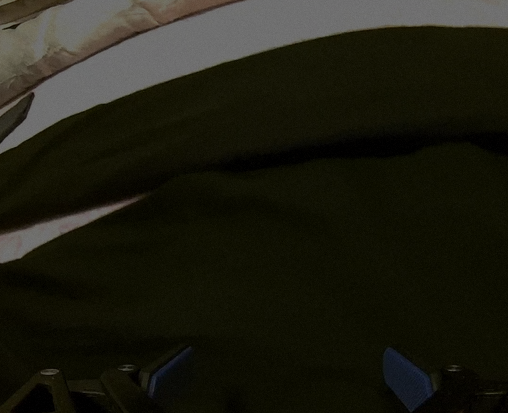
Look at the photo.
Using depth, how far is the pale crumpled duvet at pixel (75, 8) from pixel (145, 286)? 69.9 cm
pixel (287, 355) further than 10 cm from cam yes
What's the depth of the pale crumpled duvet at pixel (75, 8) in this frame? 62.7 cm
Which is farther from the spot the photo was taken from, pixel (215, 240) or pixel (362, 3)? pixel (362, 3)
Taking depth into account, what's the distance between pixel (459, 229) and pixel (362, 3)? 43.4 cm
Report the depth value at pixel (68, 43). 62.9 cm
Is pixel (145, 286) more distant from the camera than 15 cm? yes
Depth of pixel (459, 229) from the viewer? 23.1 cm
